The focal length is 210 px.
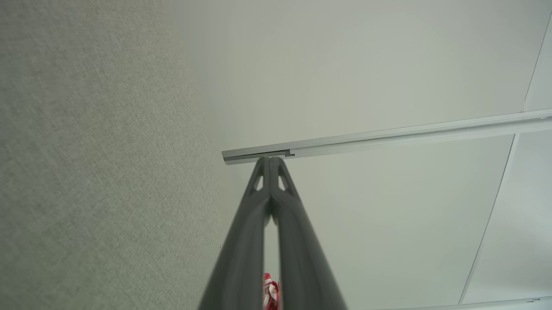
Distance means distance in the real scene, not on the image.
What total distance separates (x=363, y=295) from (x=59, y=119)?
51.49 inches

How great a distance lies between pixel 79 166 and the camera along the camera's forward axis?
151 millimetres

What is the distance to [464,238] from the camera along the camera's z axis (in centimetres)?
82.5

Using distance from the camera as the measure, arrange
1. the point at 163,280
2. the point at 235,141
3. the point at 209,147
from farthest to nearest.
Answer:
the point at 235,141 > the point at 209,147 > the point at 163,280

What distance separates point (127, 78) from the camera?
205 mm

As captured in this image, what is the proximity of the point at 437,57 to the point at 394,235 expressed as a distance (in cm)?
68.3

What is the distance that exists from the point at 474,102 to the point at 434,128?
0.432 feet

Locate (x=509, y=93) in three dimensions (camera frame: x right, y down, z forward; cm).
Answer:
(71.0, -16.8, 59.9)

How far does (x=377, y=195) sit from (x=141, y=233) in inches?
31.18

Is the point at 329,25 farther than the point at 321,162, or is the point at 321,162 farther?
the point at 321,162

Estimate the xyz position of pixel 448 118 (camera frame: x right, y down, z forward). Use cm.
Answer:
(54.7, -9.5, 64.8)

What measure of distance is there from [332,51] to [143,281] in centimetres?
64.1

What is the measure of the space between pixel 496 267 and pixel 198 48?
1498 millimetres

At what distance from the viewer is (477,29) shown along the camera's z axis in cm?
54.1

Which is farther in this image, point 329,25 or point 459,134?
point 459,134

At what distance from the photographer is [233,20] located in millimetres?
586

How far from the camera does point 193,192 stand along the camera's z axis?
0.941ft

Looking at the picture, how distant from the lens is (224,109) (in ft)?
2.269

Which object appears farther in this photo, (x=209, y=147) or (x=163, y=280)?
(x=209, y=147)

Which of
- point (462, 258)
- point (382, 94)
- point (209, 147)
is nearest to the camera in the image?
point (209, 147)

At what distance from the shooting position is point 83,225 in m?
0.148

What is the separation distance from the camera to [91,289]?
5.76 inches

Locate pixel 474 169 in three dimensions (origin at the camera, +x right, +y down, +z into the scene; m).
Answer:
(0.695, 0.074, 0.711)
